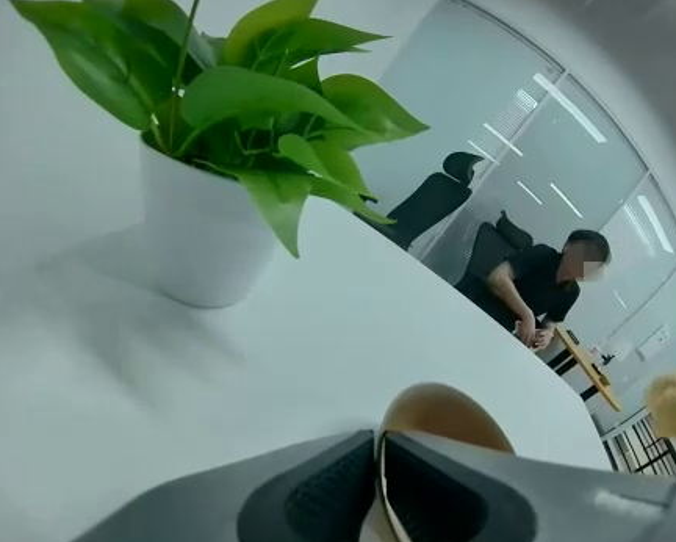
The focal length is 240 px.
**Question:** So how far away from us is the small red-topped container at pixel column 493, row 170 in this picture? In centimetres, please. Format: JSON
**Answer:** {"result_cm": null}

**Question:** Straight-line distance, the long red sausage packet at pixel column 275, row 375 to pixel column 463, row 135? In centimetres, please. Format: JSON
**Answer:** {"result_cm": null}

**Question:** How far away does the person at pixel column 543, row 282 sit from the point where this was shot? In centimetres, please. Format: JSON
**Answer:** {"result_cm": 87.9}

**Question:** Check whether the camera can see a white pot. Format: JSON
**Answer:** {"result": true}

